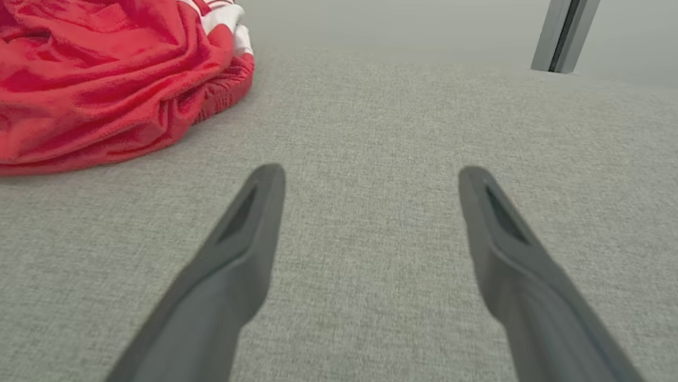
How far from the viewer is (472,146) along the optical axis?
0.29m

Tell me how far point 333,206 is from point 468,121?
0.414 feet

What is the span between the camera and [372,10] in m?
0.68

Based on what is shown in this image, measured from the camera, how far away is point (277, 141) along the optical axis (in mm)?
290

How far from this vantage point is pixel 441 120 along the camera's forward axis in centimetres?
31.5

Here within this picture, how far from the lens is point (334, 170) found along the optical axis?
269mm

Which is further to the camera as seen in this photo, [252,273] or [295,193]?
[295,193]

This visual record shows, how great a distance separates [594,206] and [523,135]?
73 mm

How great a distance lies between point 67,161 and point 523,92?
1.044 ft

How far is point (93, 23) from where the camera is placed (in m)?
0.32

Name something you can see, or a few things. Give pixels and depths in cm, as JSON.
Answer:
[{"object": "garment", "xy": [77, 54], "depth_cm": 26.8}]

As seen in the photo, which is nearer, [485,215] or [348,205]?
[485,215]

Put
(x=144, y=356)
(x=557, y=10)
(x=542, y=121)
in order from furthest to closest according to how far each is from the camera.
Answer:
(x=557, y=10) → (x=542, y=121) → (x=144, y=356)

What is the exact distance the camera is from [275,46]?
0.42 metres

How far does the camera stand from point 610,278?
0.691 ft

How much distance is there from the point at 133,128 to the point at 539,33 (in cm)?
60.7

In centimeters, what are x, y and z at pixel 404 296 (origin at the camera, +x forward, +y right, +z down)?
(20.5, 2.9, 4.5)

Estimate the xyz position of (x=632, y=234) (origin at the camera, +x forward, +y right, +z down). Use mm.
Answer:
(231, 153, 23)
